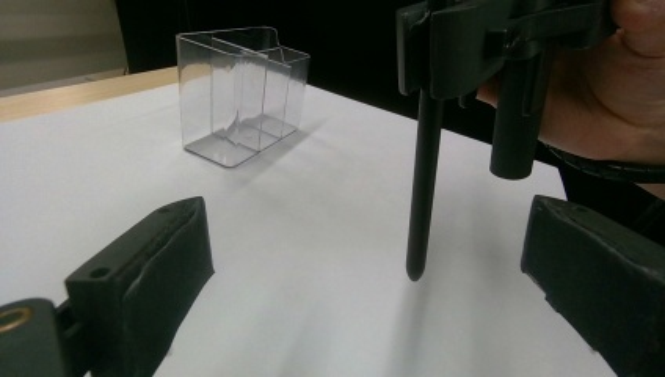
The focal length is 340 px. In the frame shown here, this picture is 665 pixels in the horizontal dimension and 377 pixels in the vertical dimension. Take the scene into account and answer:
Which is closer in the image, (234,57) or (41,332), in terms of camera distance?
(41,332)

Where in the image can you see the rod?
[424, 179]

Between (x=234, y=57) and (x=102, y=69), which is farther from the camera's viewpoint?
(x=102, y=69)

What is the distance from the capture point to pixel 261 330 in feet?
0.602

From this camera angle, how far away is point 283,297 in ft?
0.667

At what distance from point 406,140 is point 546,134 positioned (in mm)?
238

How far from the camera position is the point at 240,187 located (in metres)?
0.286

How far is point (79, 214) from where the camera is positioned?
0.739 feet

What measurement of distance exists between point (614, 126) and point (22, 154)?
0.406 metres

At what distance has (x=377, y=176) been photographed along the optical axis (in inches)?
13.63

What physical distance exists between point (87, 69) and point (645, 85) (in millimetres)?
1679

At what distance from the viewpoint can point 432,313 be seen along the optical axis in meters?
0.216

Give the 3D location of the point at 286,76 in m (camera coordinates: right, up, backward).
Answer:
(-0.044, 0.107, -0.323)

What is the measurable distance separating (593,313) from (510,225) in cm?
28.8

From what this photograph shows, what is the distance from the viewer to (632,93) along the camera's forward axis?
0.564 feet

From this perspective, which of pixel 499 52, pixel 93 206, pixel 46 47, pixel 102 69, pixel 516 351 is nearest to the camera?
pixel 499 52

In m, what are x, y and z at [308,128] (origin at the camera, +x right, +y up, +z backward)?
(-0.030, 0.073, -0.409)

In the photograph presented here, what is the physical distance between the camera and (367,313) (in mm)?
206
